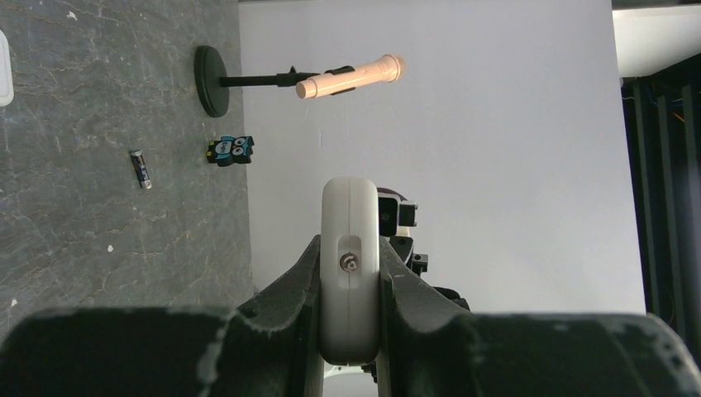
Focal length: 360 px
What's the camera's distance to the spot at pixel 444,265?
85.7 cm
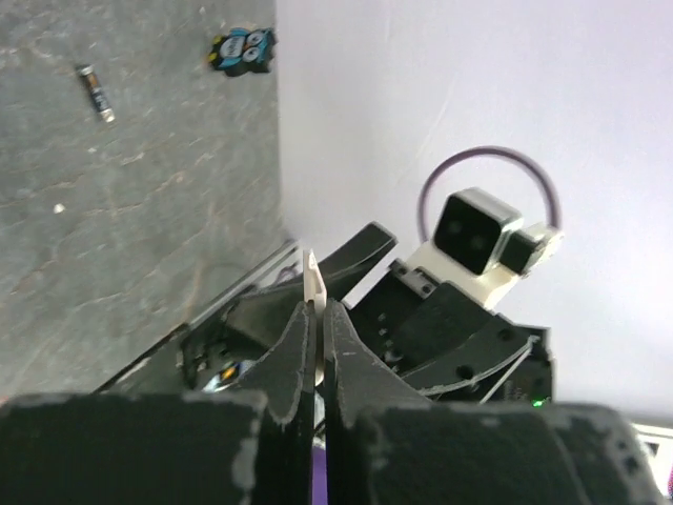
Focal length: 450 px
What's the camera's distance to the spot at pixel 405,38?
71.5 cm
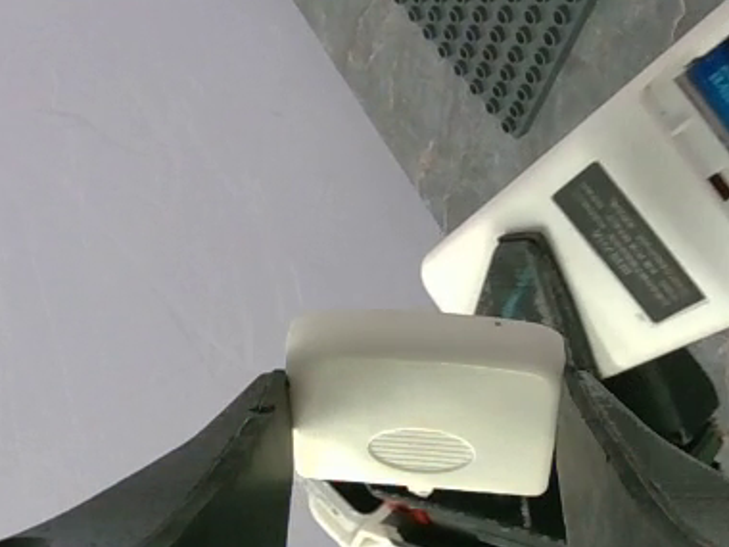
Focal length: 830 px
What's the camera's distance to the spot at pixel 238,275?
67.3 cm
